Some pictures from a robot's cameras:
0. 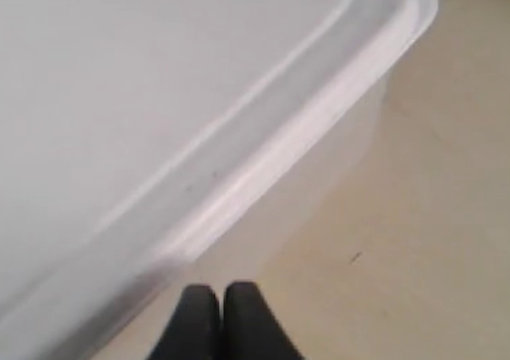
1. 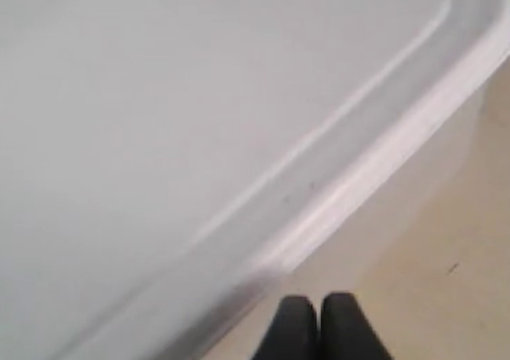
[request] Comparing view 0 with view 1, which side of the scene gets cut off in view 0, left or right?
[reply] left
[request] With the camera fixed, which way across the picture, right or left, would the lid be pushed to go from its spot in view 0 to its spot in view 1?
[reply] right
